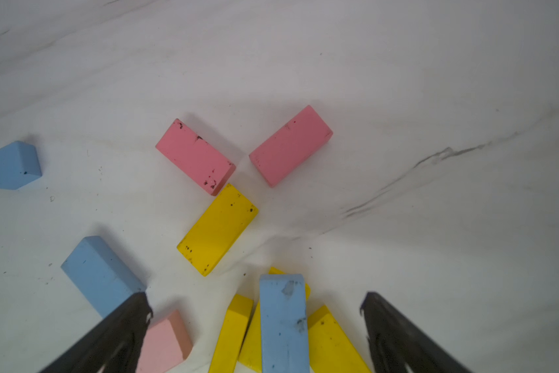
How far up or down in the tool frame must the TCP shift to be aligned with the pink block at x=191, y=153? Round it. Up 3 cm.
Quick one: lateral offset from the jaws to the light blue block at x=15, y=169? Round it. Left 20 cm.
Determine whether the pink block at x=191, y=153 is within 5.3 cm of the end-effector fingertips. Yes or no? No.
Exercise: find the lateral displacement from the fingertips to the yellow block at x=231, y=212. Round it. Left 2 cm.
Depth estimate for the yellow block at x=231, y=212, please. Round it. 17 cm.
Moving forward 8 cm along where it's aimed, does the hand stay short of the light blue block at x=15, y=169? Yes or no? Yes.
